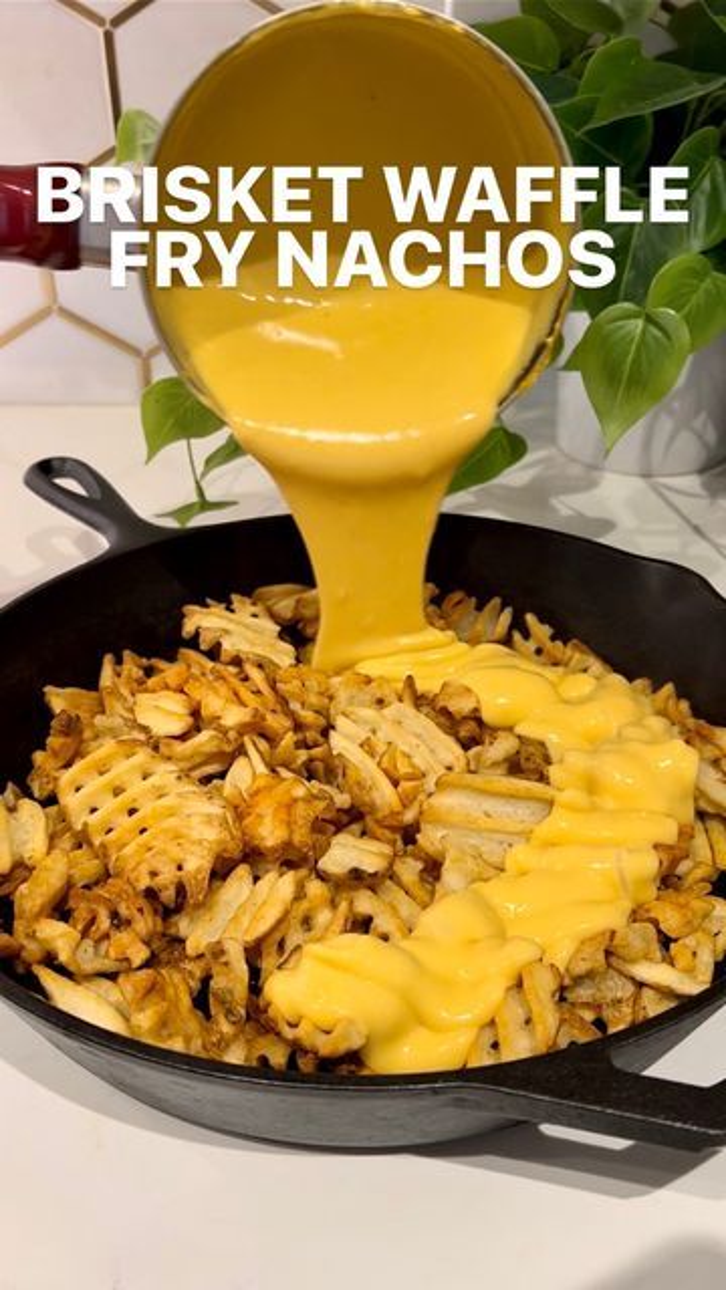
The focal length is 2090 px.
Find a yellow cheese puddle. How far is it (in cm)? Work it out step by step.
Location: (537, 879)
Edge pixels: (364, 1057), (642, 698)
Size in pixels = sqrt((642 - 364)^2 + (1057 - 698)^2) = 454 px
Actual size ≈ 18.8 cm
Distance from the camera = focal length * actual size / size in pixels = 2090 * 18.8 / 454 = 86.5 cm
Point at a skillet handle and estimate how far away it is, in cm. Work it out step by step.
Location: (91, 502)
Edge pixels: (31, 466), (152, 541)
Size in pixels = sqrt((152 - 31)^2 + (541 - 466)^2) = 142 px
Actual size ≈ 7.1 cm
Distance from the camera = focal length * actual size / size in pixels = 2090 * 7.1 / 142 = 104.5 cm
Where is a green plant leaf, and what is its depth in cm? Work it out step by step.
Location: (630, 363)
Edge pixels: (606, 444), (656, 309)
Size in pixels = sqrt((656 - 606)^2 + (444 - 309)^2) = 144 px
Actual size ≈ 7.0 cm
Distance from the camera = focal length * actual size / size in pixels = 2090 * 7.0 / 144 = 101.6 cm
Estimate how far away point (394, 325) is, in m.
0.942
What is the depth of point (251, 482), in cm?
122.1
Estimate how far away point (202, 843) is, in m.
0.882
